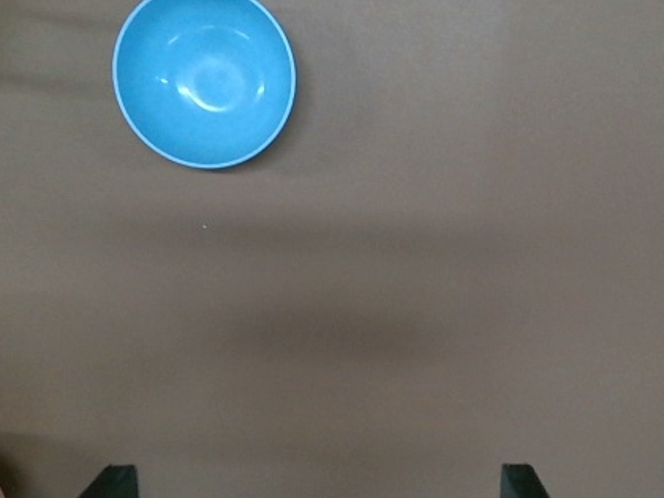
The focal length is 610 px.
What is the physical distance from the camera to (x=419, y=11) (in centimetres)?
49.1

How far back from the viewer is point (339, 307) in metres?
0.551

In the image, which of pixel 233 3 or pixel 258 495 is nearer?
pixel 233 3

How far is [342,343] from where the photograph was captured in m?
0.559

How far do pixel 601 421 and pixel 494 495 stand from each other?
0.417ft

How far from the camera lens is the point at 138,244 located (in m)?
0.540

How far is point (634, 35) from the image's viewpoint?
492 millimetres

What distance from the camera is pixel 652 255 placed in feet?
1.757

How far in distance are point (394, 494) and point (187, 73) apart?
0.431 m

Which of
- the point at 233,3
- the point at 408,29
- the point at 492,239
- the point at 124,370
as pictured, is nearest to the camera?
the point at 233,3

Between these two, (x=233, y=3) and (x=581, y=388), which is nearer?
(x=233, y=3)

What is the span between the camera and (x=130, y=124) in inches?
18.55

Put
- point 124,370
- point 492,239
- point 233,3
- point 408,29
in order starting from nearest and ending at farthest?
1. point 233,3
2. point 408,29
3. point 492,239
4. point 124,370

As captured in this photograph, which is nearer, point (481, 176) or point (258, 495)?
point (481, 176)

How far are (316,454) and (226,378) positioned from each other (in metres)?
0.114

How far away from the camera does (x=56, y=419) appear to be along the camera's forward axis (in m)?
0.581

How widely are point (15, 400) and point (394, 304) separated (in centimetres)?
36.2

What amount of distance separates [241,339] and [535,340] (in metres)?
0.269

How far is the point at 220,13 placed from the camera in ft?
1.547

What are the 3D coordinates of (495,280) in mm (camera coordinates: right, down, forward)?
(147, 28, 543)

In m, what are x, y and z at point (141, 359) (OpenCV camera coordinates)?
(-0.173, 0.101, 0.565)

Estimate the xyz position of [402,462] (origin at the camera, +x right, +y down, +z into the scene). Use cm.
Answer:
(6.8, 20.5, 58.6)

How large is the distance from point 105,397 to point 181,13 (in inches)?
13.67
